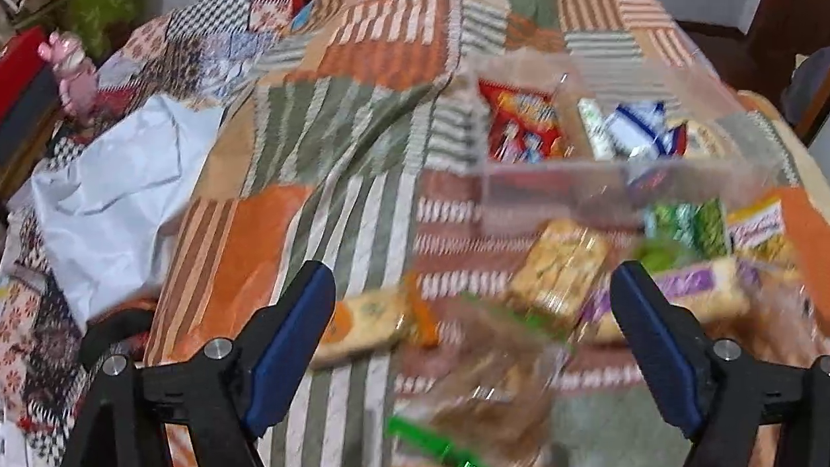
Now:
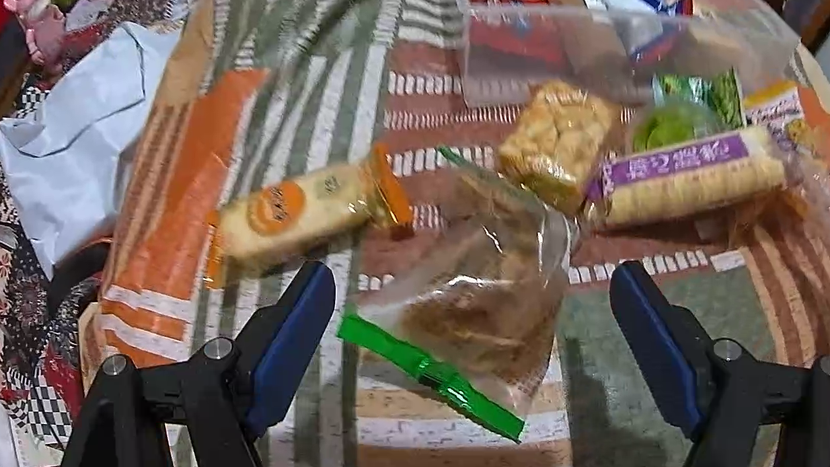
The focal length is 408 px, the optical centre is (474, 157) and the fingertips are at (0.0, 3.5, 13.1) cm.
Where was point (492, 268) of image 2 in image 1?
[501, 384]
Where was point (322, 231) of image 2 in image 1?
[366, 345]
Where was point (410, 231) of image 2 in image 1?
[436, 343]
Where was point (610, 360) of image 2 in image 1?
[587, 447]
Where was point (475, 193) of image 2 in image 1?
[489, 328]
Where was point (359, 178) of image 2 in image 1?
[396, 303]
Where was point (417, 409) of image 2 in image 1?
out of view
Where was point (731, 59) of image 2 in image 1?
[718, 183]
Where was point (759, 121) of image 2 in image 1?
[740, 239]
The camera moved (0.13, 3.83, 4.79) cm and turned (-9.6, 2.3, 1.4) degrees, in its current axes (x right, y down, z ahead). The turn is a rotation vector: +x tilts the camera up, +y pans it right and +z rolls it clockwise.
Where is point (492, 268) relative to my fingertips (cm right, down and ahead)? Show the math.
Same point in image 1: (501, 384)
Lens distortion: too large to triangulate
Depth by eye ≈ 13.4 cm
Right of the camera ≈ 0.6 cm
Down from the camera ≈ 3.8 cm
From the fingertips = (right, down, depth) - fingertips = (0.6, 3.8, 13.4) - (0.0, 3.5, 13.1) = (0.6, 0.3, 0.3) cm
Between the fingers? yes
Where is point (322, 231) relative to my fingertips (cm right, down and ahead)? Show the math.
Same point in image 1: (366, 345)
Lens distortion: too large to triangulate
Depth by eye ≈ 17.0 cm
Right of the camera ≈ -6.7 cm
Down from the camera ≈ 3.3 cm
From the fingertips = (right, down, depth) - fingertips = (-6.7, 3.3, 17.0) - (0.0, 3.5, 13.1) = (-6.7, -0.2, 3.9) cm
Between the fingers? no
